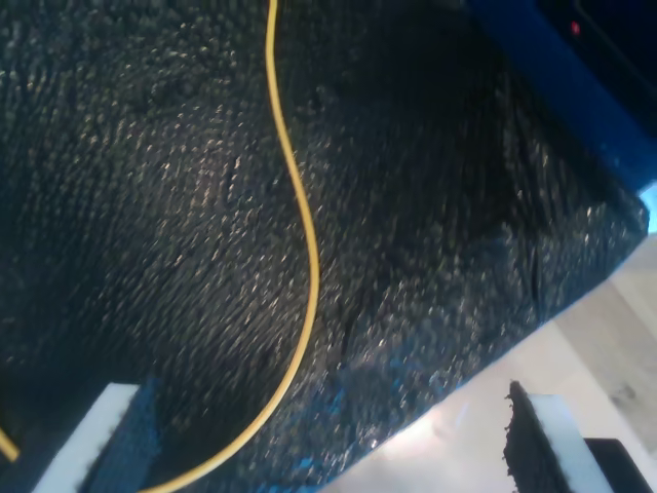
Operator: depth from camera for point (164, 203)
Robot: Around 49.0 centimeters.
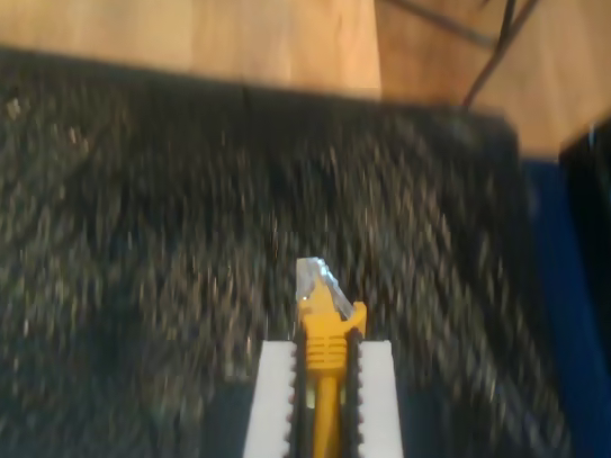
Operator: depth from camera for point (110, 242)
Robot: Around 41.7 centimeters.
